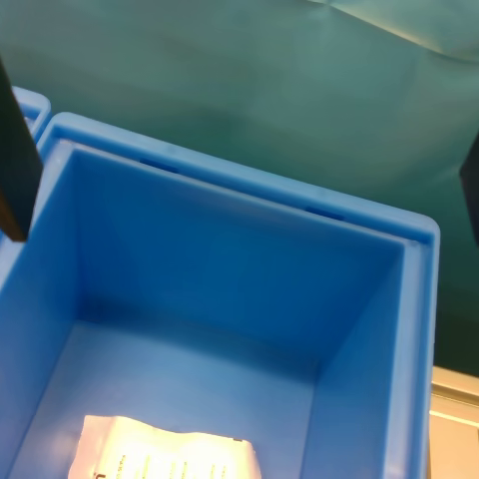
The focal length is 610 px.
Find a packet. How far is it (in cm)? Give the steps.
Position in the image: (170, 451)
Edges: (77, 447), (252, 447)
Apparent size = 252 − 77 = 175 px
Real size ≈ 8.3 cm
Depth = focal length × real size / apparent size = 610 × 8.3 / 175 = 28.9 cm
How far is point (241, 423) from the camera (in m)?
0.31
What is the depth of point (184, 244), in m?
0.26
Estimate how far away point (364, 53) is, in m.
0.33
